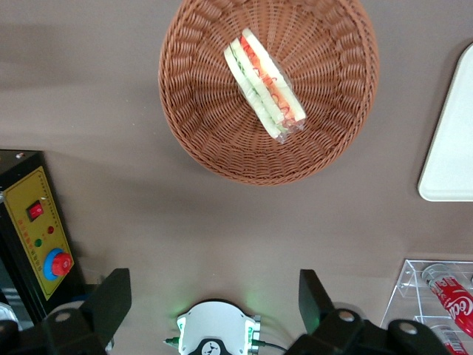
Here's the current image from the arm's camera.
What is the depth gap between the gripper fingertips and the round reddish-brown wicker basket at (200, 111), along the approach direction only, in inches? 12.0 inches.
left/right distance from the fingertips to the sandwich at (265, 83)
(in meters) 0.046 meters right.
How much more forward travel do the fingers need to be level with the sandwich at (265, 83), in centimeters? 20.9 centimeters.
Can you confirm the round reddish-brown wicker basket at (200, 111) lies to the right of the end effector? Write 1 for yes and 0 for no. 0
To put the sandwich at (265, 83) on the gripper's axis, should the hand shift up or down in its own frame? Up.
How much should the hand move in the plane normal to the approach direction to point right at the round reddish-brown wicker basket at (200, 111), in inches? 1.8 inches left, 4.4 inches up.
